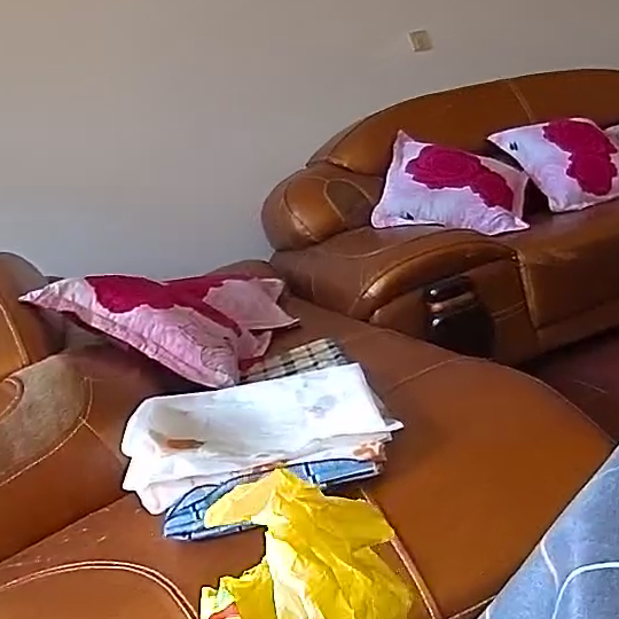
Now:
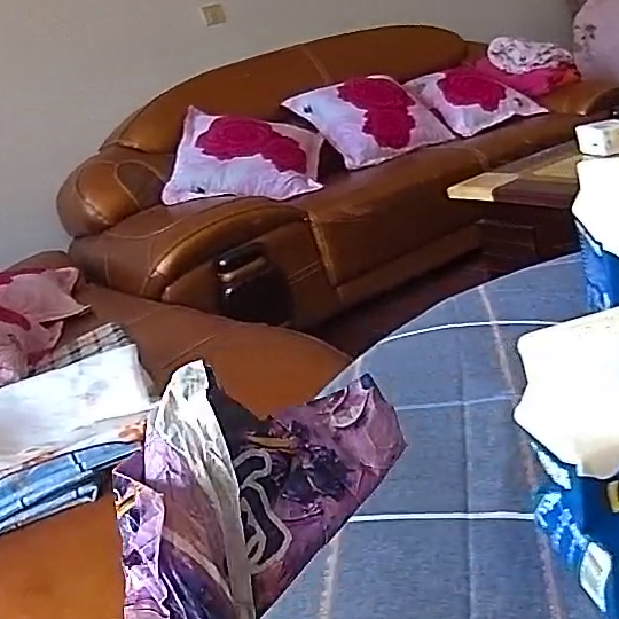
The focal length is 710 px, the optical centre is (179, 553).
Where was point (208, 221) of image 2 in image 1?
[421, 249]
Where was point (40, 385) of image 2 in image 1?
[263, 392]
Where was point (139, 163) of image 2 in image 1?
[348, 182]
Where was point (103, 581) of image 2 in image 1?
hidden
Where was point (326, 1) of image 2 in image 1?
[528, 38]
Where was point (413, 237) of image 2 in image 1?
[615, 287]
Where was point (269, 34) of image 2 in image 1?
[474, 66]
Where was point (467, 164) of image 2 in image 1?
out of view
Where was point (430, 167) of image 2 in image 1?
out of view
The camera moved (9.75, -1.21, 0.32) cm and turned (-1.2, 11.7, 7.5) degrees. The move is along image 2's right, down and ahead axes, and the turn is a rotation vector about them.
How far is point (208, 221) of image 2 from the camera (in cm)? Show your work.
Same point in image 1: (421, 249)
Lens distortion: too large to triangulate
Estimated depth ≈ 169.7 cm
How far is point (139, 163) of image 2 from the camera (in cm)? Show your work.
Same point in image 1: (348, 182)
Lens distortion: too large to triangulate
Estimated depth ≈ 210.5 cm
